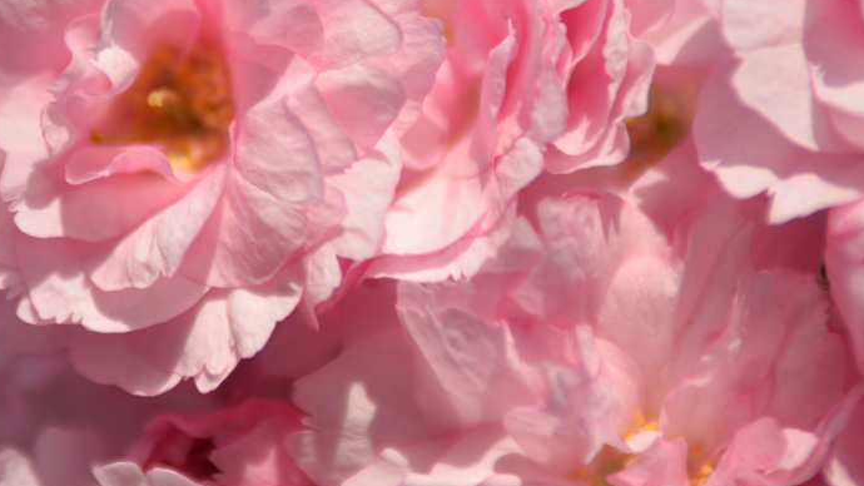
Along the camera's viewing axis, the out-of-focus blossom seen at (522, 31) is 12 cm out.
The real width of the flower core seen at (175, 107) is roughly 1 cm.
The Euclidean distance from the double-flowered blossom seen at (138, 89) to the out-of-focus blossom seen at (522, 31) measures 3 cm.
